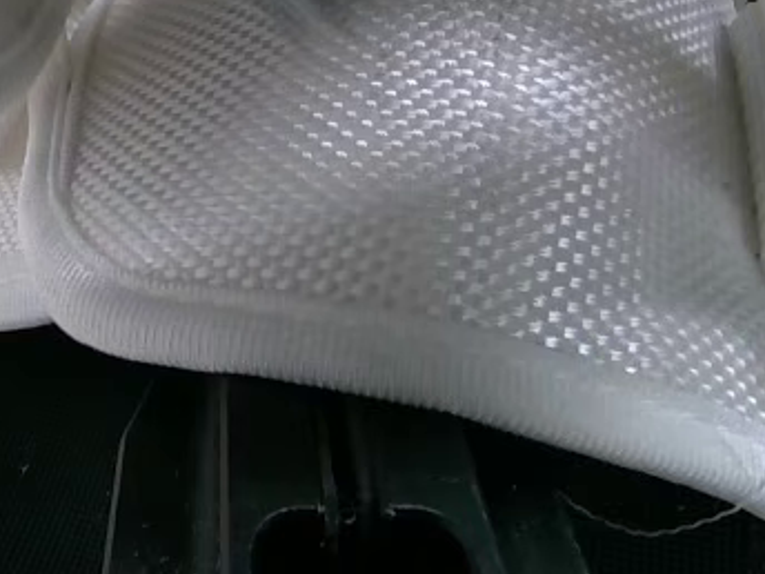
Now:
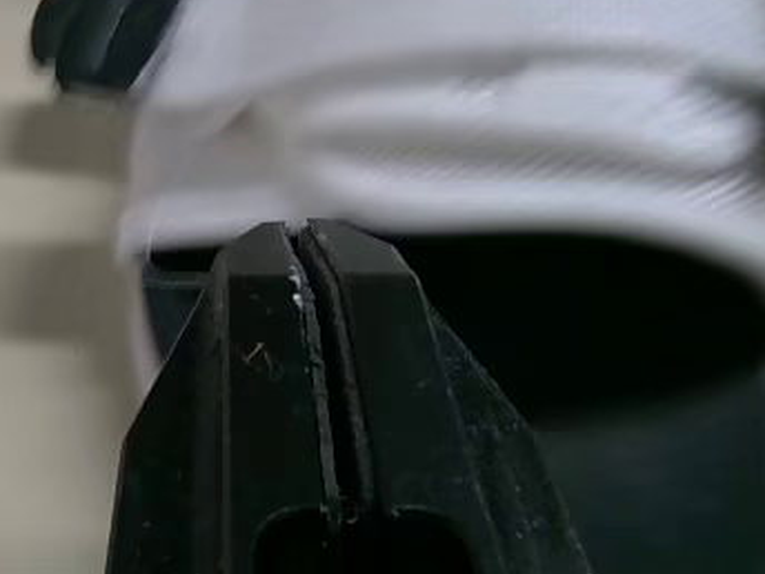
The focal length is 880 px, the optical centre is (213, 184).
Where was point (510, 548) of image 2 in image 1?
on the gripper
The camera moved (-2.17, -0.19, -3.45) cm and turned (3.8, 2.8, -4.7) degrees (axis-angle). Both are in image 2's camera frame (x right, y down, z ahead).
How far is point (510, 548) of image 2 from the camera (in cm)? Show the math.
Match in image 1: it moves with the camera, so can't triangulate
Depth: about 5.7 cm
